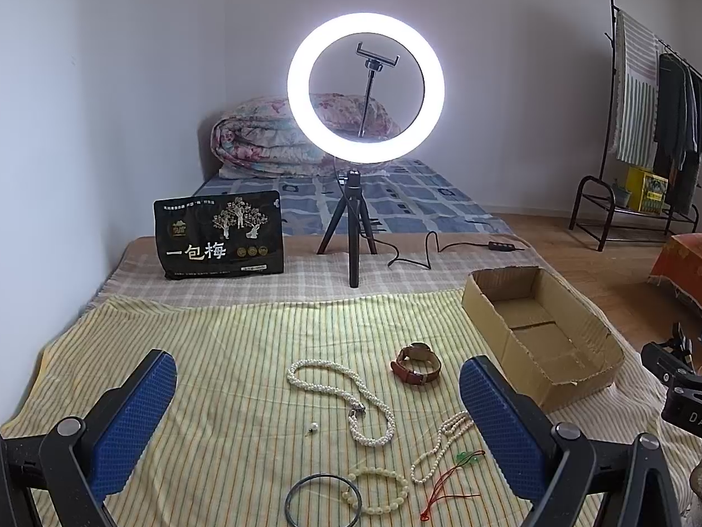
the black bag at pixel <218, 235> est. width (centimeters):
14.9
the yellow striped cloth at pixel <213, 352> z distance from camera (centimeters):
44.4
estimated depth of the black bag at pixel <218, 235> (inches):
23.8
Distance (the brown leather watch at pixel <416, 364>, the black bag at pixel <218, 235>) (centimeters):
39.9
